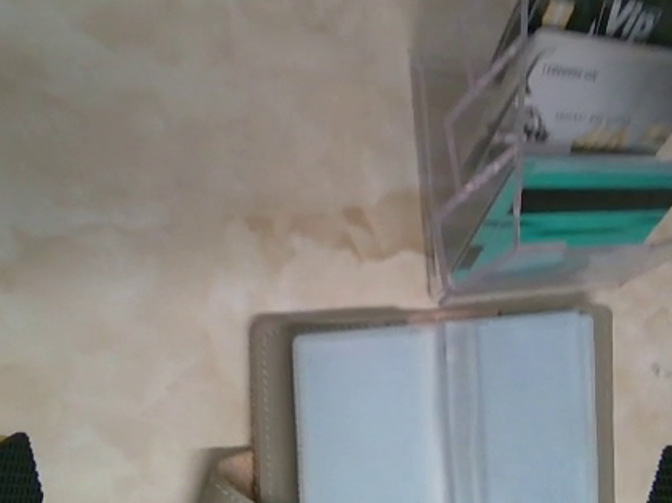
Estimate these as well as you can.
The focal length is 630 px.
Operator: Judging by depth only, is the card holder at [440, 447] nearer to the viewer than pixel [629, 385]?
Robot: Yep.
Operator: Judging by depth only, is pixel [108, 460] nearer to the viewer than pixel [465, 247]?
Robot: Yep.
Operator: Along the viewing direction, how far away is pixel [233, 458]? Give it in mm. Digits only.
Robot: 203
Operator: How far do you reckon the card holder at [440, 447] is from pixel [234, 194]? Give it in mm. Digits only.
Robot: 115
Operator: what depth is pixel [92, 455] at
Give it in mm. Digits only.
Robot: 184
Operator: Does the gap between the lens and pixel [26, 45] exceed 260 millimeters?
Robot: Nope.
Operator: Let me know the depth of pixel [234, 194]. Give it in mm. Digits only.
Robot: 209
